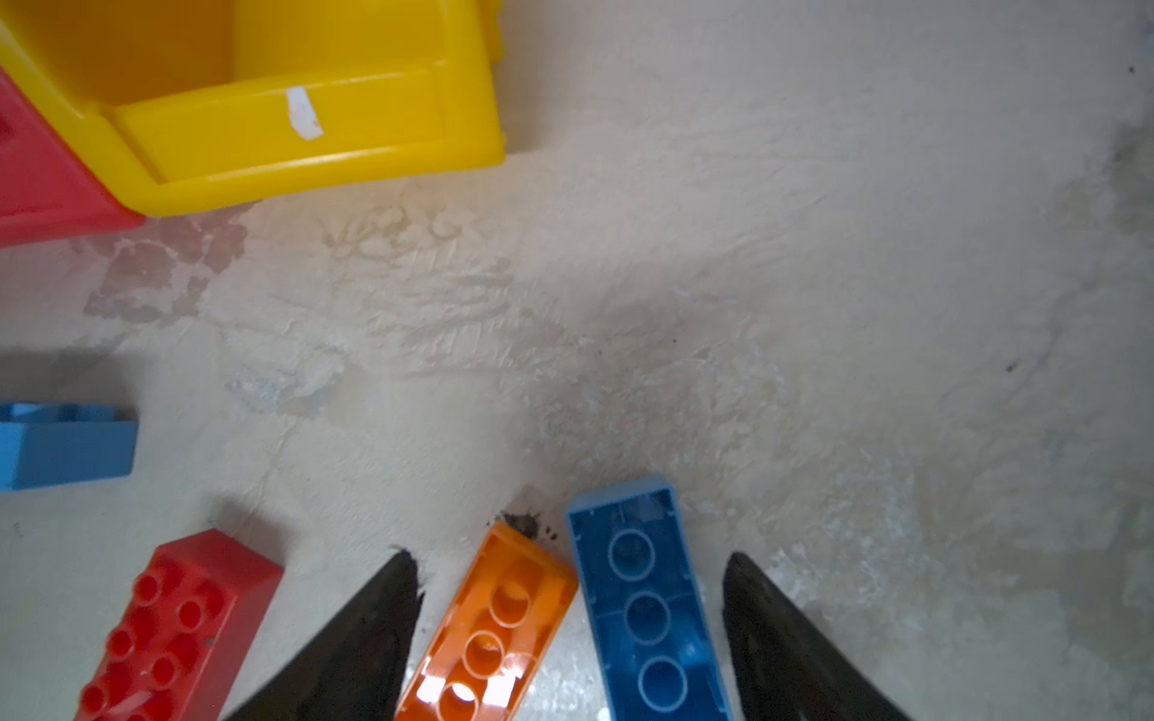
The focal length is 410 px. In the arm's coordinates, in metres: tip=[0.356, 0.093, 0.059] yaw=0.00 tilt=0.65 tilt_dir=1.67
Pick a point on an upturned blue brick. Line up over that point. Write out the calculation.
Upturned blue brick: pixel (649, 605)
Spot straight below the gripper: (579, 556)
Offset right in the picture ≈ 0.020 m
Offset up in the picture ≈ -0.013 m
Picture right, in the arm's axes = (cos(yaw), sin(yaw)) = (cos(0.00), sin(0.00)) = (1.000, 0.000)
Picture up, in the arm's axes = (-sin(yaw), cos(yaw)) = (0.000, 1.000)
Move = offset right × picture right + offset up × picture up = 0.020 × (1.000, 0.000) + (-0.013) × (0.000, 1.000) = (0.020, -0.013) m
Goal = tip + move = (0.356, 0.093) + (0.020, -0.013) = (0.376, 0.080) m
Distance to move = √(0.020² + (-0.013)²) = 0.024 m
Lined up already (within 0.02 m)? 0.024 ≥ 0.02, so no
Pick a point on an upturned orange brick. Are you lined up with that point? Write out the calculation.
Upturned orange brick: pixel (493, 623)
Spot straight below the gripper: (579, 556)
Offset right in the picture ≈ -0.028 m
Offset up in the picture ≈ -0.022 m
Picture right, in the arm's axes = (cos(yaw), sin(yaw)) = (cos(0.00), sin(0.00)) = (1.000, 0.000)
Picture up, in the arm's axes = (-sin(yaw), cos(yaw)) = (0.000, 1.000)
Move = offset right × picture right + offset up × picture up = -0.028 × (1.000, 0.000) + (-0.022) × (0.000, 1.000) = (-0.028, -0.022) m
Goal = tip + move = (0.356, 0.093) + (-0.028, -0.022) = (0.328, 0.071) m
Distance to move = √((-0.028)² + (-0.022)²) = 0.036 m
Lined up (within 0.02 m)? 0.036 ≥ 0.02, so no
